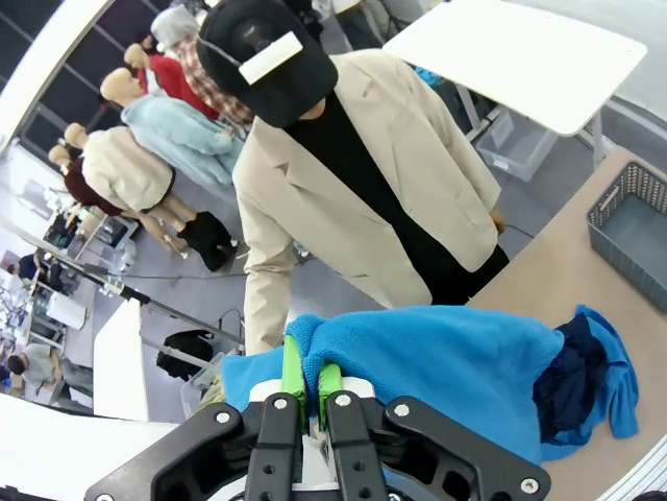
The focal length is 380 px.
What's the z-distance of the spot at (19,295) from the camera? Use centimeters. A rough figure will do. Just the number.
461
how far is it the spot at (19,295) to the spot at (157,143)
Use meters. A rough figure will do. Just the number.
5.35
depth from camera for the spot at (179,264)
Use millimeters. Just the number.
3571
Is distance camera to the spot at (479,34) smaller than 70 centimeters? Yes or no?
no
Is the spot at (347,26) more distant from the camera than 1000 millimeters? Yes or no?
yes
